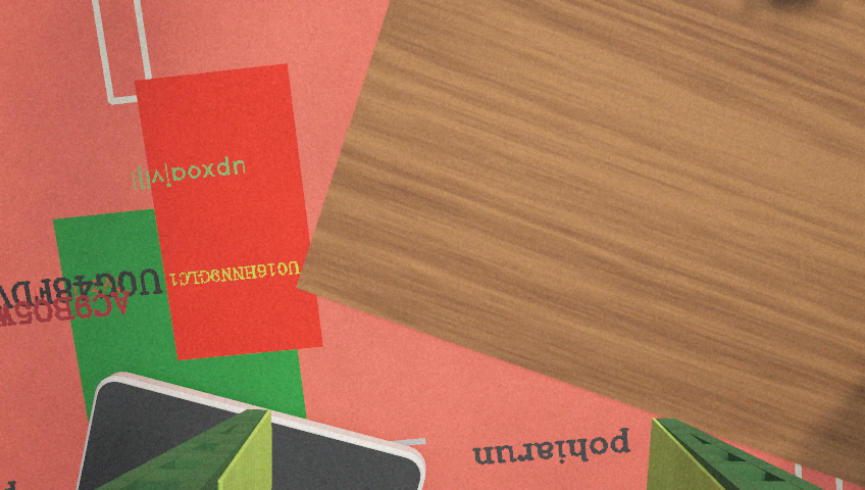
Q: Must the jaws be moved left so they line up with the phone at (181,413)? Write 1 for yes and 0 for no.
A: 1
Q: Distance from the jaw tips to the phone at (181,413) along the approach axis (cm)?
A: That'd be 12.2 cm.
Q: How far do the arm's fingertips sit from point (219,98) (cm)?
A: That's about 18.3 cm.
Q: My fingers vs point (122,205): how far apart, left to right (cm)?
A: It's 13.7 cm left.
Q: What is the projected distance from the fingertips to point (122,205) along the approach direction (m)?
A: 0.131 m along the approach axis.
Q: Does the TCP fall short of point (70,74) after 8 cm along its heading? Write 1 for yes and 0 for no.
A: 1
